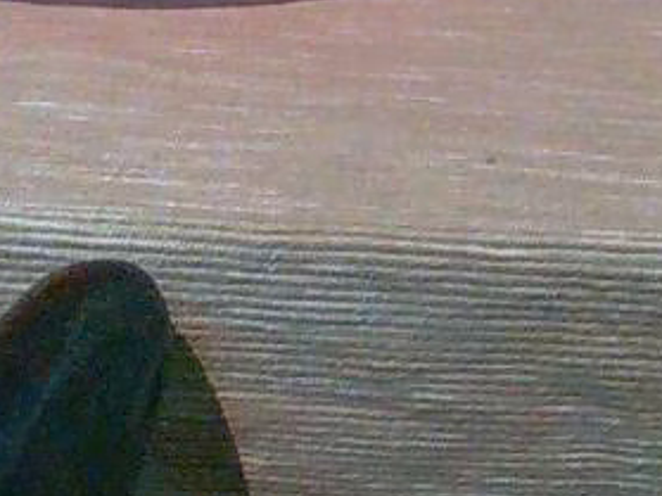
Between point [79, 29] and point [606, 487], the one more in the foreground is point [606, 487].
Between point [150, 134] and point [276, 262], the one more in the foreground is point [276, 262].
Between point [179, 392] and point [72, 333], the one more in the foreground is point [72, 333].
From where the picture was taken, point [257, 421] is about 11.5cm away.
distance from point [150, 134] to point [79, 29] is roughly 6.2cm
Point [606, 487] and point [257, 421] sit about 4.3cm from each other.
